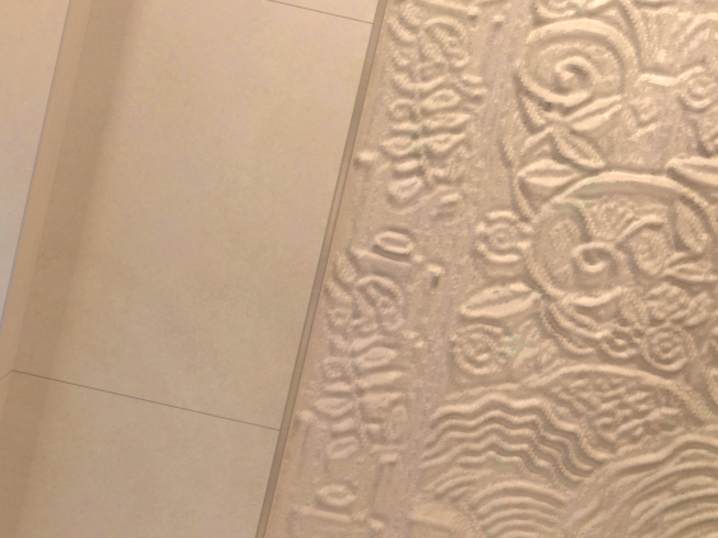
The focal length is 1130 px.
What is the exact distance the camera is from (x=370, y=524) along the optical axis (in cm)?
180

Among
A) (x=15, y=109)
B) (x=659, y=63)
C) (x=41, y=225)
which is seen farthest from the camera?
(x=659, y=63)

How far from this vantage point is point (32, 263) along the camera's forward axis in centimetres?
168

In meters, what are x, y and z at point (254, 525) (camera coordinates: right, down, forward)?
(-0.16, 0.40, 1.76)

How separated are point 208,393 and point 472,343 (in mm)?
420

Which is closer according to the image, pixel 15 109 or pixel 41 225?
pixel 15 109

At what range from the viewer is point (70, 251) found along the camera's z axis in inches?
67.1

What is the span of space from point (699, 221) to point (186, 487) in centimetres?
90

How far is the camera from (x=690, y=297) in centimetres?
182

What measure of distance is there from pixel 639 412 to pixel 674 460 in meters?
0.10

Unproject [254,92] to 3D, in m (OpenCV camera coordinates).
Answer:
(-0.16, -0.27, 1.71)

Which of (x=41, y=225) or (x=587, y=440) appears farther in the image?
(x=587, y=440)

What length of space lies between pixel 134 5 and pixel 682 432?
1.08 m

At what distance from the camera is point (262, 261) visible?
1.73 metres

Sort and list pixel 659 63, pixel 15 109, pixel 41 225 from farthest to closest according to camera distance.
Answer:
pixel 659 63 > pixel 41 225 > pixel 15 109

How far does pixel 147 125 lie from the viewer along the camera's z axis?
5.58 feet

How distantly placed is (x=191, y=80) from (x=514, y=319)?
62 cm

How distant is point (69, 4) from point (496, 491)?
0.98 meters

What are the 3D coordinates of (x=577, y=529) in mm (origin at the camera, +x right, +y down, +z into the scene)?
(342, 412, 1828)

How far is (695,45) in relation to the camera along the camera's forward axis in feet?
5.88

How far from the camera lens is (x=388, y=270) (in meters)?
1.77

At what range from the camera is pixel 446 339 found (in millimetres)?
1791
